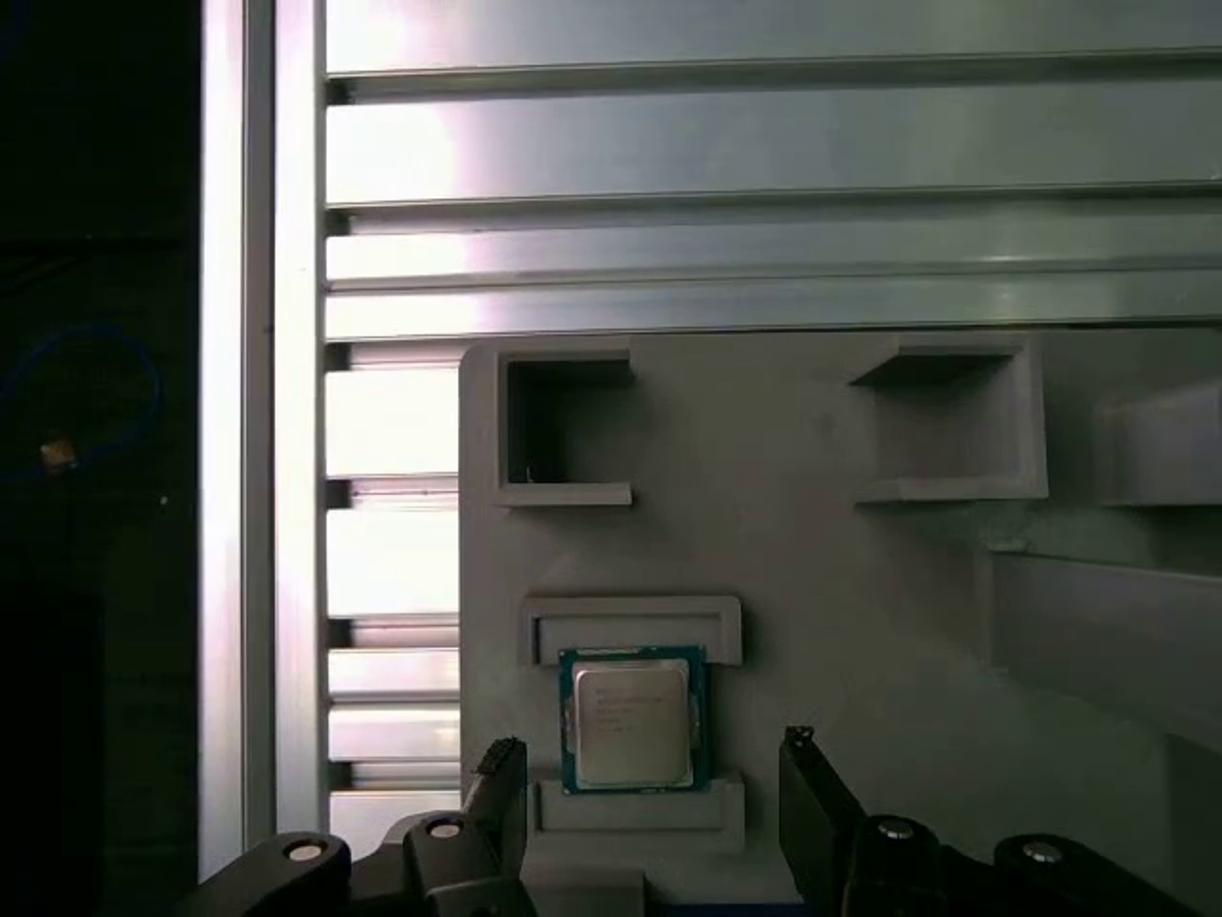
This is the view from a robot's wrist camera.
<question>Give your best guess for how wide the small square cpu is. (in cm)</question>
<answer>3.7 centimetres.</answer>
